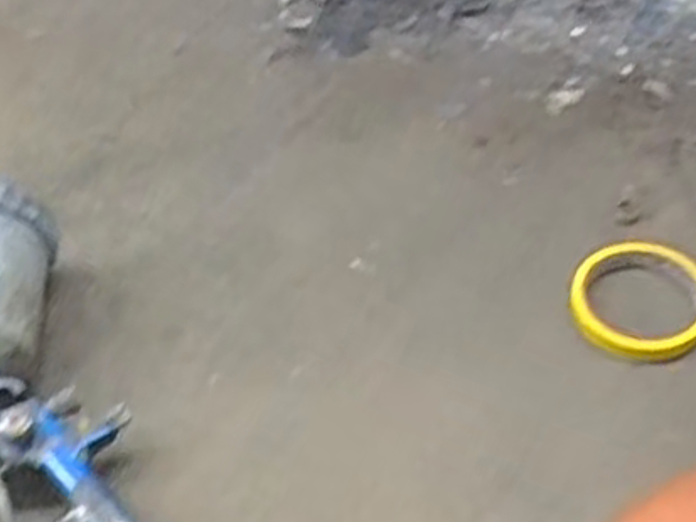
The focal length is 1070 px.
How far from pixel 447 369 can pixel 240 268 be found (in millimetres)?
180

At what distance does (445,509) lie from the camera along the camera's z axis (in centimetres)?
68.6

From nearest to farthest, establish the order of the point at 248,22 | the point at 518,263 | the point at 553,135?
the point at 518,263 → the point at 553,135 → the point at 248,22

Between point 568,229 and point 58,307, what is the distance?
37.9 centimetres

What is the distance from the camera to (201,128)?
35.83 inches

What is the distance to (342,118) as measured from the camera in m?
0.89

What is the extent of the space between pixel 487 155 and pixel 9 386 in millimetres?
407

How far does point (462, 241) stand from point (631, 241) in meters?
0.12

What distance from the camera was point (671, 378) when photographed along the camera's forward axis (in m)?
0.72

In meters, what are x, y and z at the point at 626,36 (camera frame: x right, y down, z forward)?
(0.234, -0.189, 0.922)

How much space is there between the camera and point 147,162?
887 millimetres

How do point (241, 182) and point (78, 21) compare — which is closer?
point (241, 182)

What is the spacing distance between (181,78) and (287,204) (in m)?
0.19

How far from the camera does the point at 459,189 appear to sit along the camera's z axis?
829 millimetres

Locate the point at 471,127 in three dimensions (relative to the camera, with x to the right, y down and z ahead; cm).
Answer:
(9.8, -10.7, 87.2)

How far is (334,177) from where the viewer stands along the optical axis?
853mm

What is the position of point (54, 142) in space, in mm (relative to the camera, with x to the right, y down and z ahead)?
(-247, -99, 901)

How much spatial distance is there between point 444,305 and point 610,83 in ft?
0.88

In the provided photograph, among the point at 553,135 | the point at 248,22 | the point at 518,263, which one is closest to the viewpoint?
the point at 518,263

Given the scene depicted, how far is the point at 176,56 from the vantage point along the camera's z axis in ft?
3.23

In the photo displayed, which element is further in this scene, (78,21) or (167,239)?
(78,21)

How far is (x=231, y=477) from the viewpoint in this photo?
705mm

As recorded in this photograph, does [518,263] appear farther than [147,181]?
No
